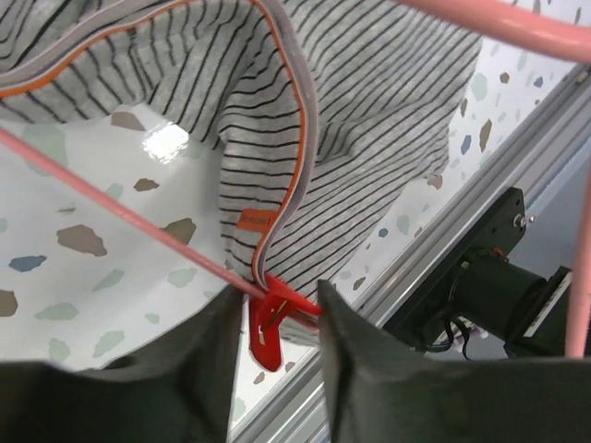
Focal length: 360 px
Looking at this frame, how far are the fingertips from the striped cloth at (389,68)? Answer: 126mm
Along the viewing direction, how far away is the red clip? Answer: 144mm
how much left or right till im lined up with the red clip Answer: 5mm to the left
